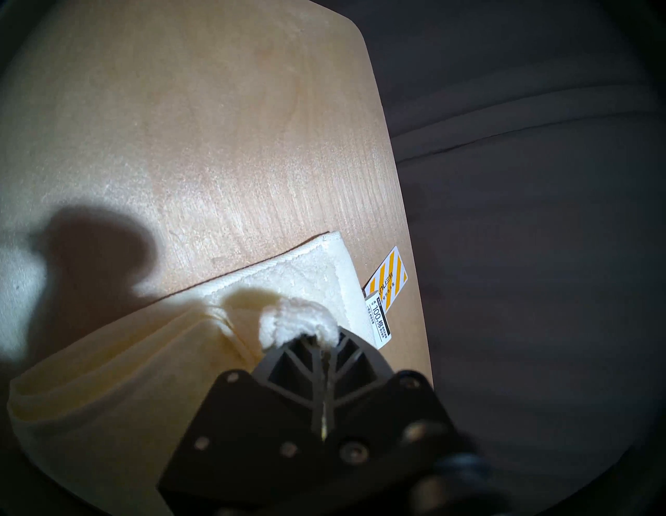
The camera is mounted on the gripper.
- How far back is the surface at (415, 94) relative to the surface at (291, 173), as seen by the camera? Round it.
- about 0.52 m
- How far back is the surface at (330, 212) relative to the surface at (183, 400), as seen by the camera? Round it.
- about 0.08 m
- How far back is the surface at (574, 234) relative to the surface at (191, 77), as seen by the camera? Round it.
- about 0.41 m
